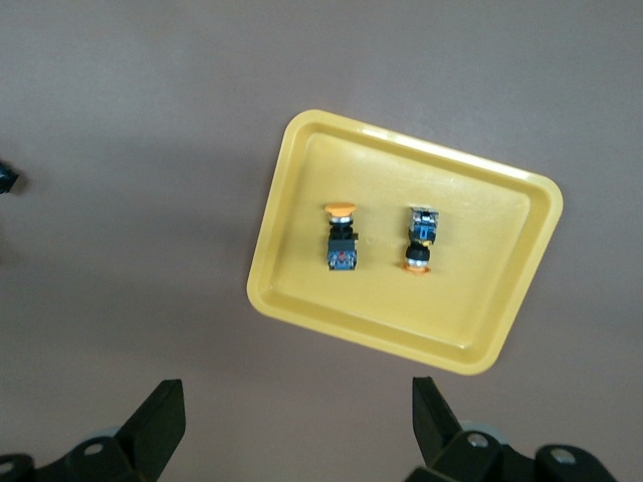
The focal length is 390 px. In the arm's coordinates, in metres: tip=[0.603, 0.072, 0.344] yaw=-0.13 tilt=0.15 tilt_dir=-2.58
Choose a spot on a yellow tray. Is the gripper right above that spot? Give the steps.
Yellow tray: pixel (447, 318)
Spot straight below the gripper: (342, 236)
Error right in the image ≈ 0.136 m
Error up in the image ≈ -0.116 m
Image right, in the arm's axes = (cos(yaw), sin(yaw)) = (cos(-0.13), sin(-0.13)) = (0.992, -0.130)
Image up, in the arm's axes = (-sin(yaw), cos(yaw)) = (0.130, 0.992)
Move = error right × image right + error up × image up = 0.136 × (0.992, -0.130) + (-0.116) × (0.130, 0.992) = (0.120, -0.133) m
New position = tip + move = (0.603, 0.072) + (0.120, -0.133) = (0.723, -0.061) m
Length of the move = √(0.120² + (-0.133)²) = 0.179 m
Lined up (within 0.02 m)? 0.179 ≥ 0.02, so no
